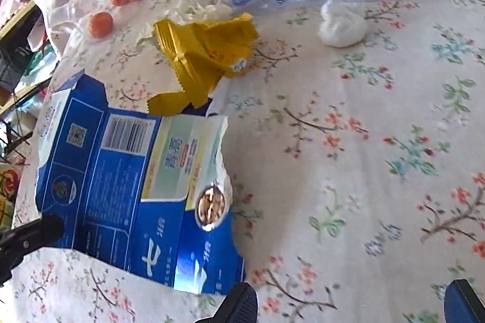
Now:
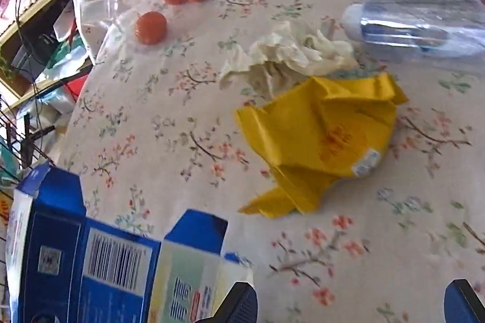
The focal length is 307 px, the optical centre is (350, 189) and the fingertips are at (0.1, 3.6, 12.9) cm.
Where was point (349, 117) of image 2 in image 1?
[221, 44]
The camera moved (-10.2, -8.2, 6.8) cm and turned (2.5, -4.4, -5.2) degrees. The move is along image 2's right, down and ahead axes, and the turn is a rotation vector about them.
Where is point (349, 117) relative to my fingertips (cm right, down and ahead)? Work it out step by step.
Match in image 1: (221, 44)
Lens distortion: too large to triangulate
Depth ≈ 18.4 cm
Right of the camera = (x - centre x) · depth / focal length = (349 - 350) · 18.4 / 307 = -0.1 cm
Down from the camera = (y - centre y) · depth / focal length = (117 - 189) · 18.4 / 307 = -4.3 cm
Offset = (right, down, depth) - fingertips = (-0.1, -4.3, 18.4) - (0.1, 3.6, 12.9) = (-0.2, -7.9, 5.5) cm
Between the fingers? no
